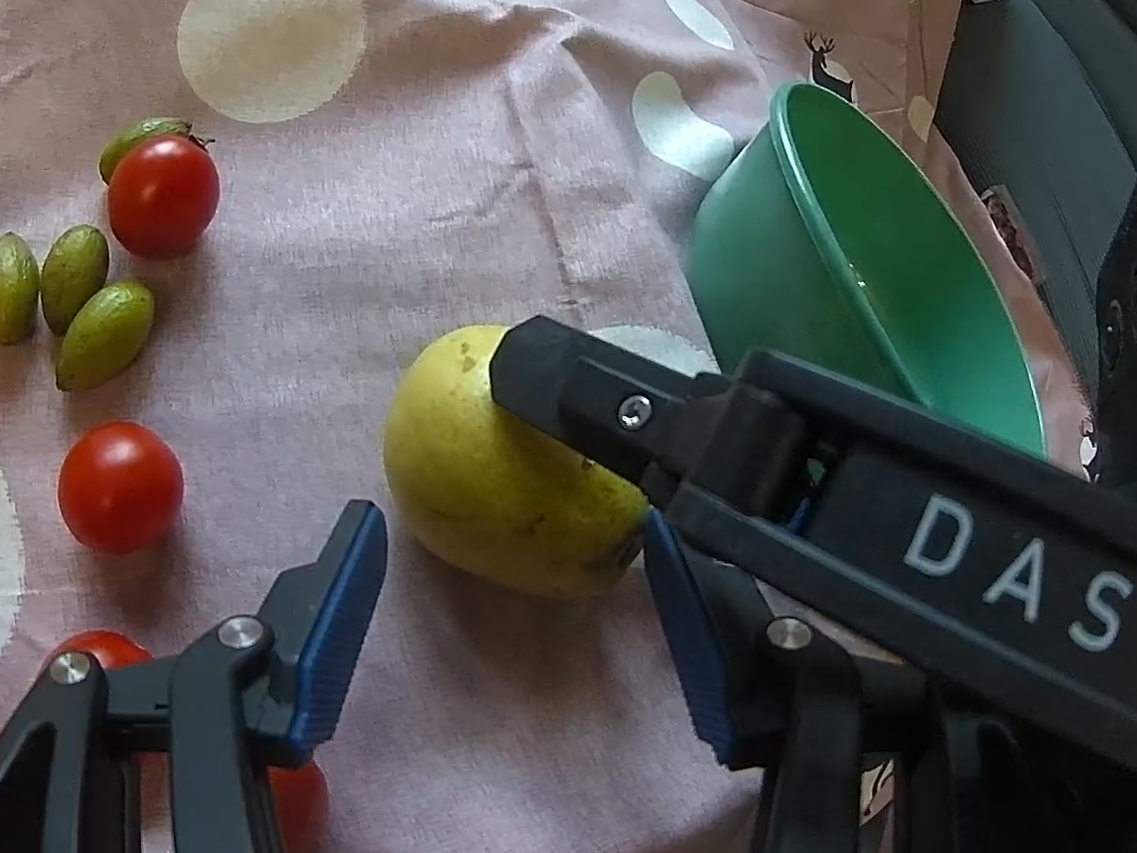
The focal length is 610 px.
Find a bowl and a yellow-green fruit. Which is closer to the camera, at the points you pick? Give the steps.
Bowl: at (826, 248), depth ≈ 14.8 cm
Yellow-green fruit: at (506, 503), depth ≈ 11.0 cm
Comparison: 11.0 < 14.8
Answer: yellow-green fruit
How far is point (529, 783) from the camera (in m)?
0.117
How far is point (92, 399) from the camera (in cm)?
12.2
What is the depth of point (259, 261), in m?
0.159
